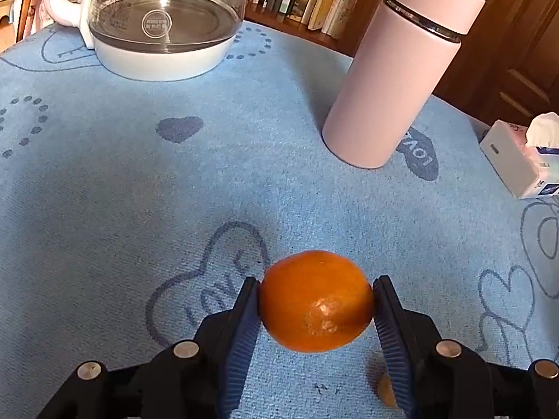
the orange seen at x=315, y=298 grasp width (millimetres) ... 40
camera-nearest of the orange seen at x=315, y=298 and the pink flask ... orange
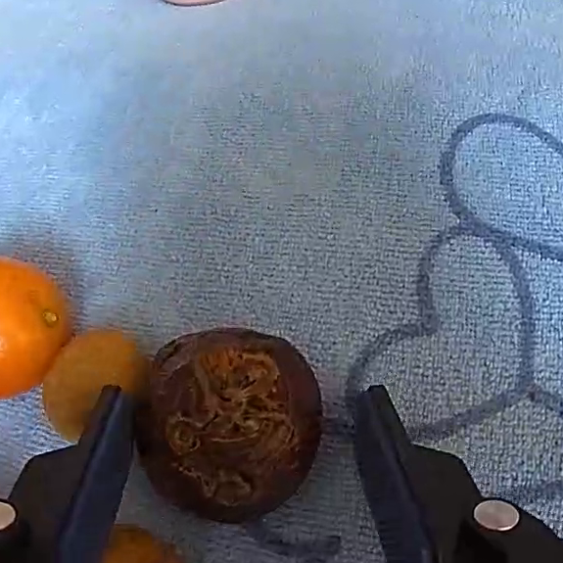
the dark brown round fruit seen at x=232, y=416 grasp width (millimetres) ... 35
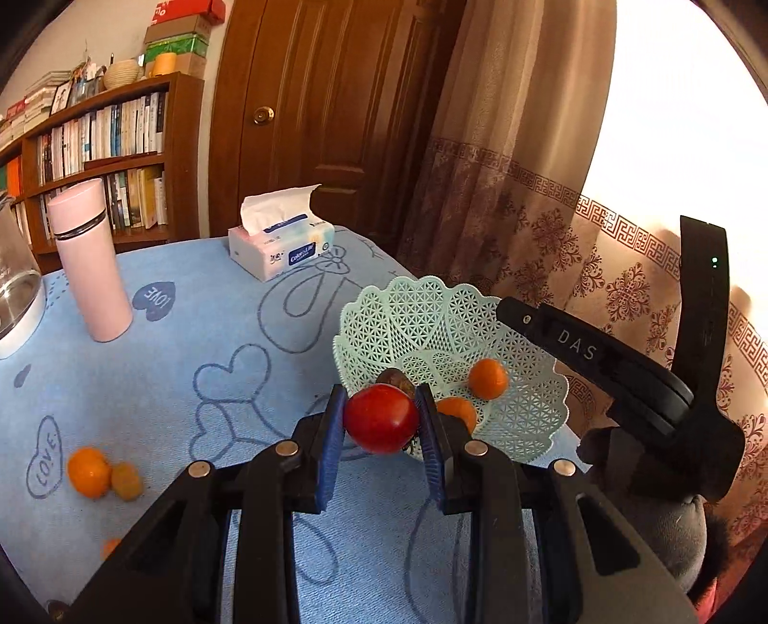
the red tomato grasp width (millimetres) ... 27
